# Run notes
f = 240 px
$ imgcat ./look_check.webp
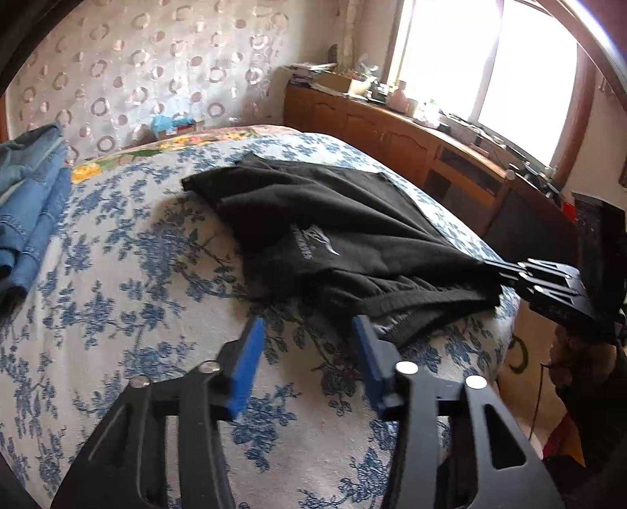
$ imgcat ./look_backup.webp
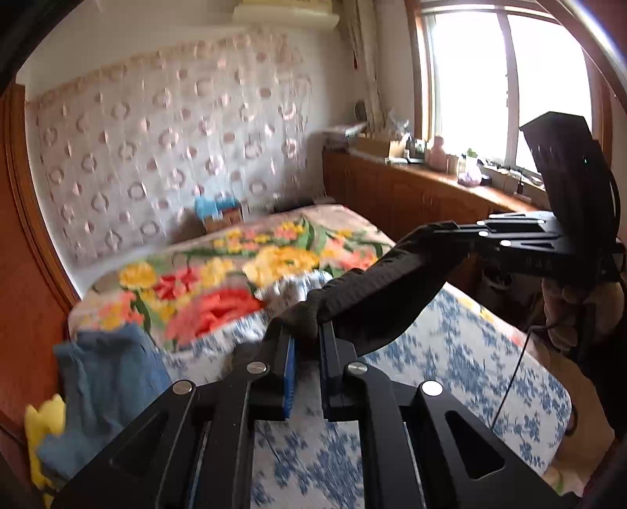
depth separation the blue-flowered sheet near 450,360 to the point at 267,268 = 63.7 centimetres.
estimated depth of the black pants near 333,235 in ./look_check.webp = 19.2 centimetres.
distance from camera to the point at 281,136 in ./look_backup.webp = 171.7 centimetres.
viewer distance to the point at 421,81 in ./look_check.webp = 124.6 centimetres.
